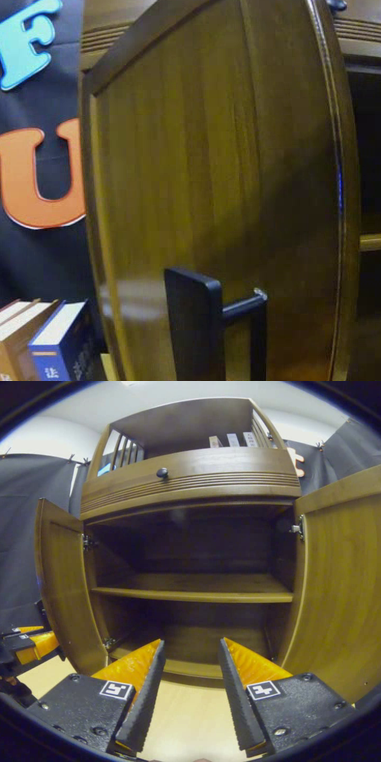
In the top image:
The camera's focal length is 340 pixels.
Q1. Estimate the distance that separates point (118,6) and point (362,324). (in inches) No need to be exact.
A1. Estimated: 31 inches.

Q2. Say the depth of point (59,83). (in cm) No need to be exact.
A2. 81 centimeters from the camera.

